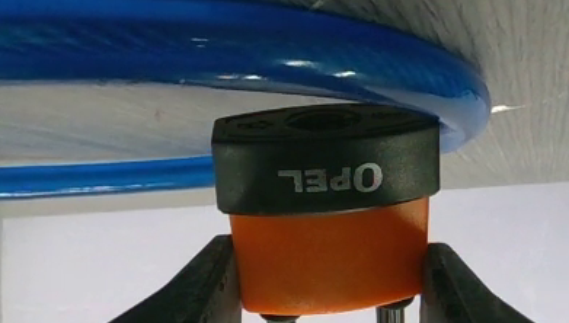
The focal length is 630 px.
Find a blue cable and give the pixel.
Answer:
(83, 31)

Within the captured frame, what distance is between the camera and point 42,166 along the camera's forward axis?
0.771 ft

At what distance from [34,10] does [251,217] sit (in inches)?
2.37

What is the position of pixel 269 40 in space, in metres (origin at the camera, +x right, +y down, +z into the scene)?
(-0.002, -0.017, 0.090)

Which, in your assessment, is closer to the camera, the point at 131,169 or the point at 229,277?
the point at 229,277

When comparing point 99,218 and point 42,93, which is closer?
point 42,93

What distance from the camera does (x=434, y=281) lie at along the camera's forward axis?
0.371 ft

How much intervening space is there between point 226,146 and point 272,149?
0.038ft

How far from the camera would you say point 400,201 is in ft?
0.404

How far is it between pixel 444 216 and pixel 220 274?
495 millimetres

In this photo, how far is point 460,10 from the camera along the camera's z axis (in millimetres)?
96

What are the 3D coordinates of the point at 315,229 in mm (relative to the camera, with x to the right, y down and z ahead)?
(6, 13, 123)

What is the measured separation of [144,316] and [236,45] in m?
0.042

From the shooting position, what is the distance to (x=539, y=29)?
107 mm

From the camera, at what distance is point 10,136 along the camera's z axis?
18.6 cm

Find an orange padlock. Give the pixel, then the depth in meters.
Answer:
(329, 252), 0.124 meters

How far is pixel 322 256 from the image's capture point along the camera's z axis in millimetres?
124

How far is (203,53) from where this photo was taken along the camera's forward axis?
0.087m

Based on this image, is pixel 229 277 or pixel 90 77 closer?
pixel 90 77
